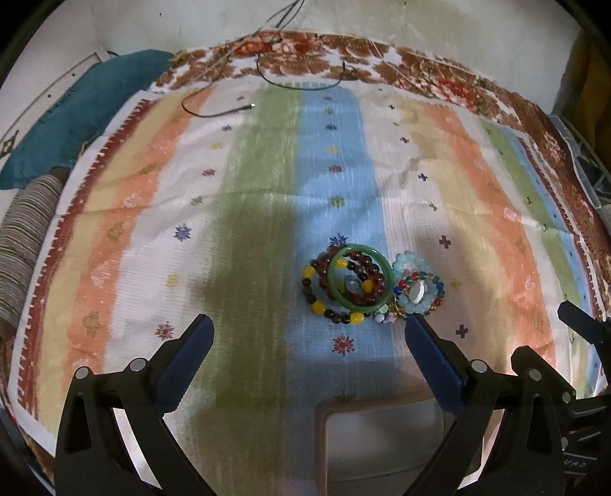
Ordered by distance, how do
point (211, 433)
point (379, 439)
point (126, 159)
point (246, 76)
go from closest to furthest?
1. point (379, 439)
2. point (211, 433)
3. point (126, 159)
4. point (246, 76)

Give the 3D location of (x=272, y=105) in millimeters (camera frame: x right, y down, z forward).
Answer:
(-75, -295, 403)

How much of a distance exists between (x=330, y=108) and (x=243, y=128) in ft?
0.585

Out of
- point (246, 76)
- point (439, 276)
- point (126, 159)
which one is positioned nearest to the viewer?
point (439, 276)

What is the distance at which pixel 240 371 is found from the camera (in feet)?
0.633

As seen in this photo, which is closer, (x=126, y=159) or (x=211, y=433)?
(x=211, y=433)

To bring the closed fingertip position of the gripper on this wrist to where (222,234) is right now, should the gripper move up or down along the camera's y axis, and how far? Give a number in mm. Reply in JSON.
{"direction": "up", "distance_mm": 55}

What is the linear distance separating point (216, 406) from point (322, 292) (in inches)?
6.29

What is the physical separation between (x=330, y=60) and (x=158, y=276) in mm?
711

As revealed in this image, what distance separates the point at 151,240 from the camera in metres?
0.248

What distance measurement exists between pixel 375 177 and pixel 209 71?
59.6 cm

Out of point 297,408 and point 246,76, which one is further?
point 246,76

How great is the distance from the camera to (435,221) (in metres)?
0.286

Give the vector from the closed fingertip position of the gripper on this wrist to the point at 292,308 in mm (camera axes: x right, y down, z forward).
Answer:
(-17, 22, 100)

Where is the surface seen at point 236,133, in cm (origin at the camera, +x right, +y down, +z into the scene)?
(-12.6, -20.6, 35.6)

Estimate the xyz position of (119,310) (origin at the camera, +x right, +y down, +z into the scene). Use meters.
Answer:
(-0.225, 0.070, 0.205)

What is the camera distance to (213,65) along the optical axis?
0.499 metres

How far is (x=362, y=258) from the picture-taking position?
0.842 feet

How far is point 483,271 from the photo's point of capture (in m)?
0.255

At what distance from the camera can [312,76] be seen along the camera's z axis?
1.612ft

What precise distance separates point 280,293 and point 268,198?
0.123m

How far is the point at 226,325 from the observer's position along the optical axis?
21.4 cm

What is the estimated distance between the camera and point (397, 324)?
22.8 centimetres

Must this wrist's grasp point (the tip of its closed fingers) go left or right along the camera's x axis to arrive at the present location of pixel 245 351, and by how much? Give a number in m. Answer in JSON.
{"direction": "left", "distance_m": 0.060}

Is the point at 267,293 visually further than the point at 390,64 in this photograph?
No

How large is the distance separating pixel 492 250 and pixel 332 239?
0.245 m

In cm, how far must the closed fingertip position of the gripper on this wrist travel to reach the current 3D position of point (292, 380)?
10.8
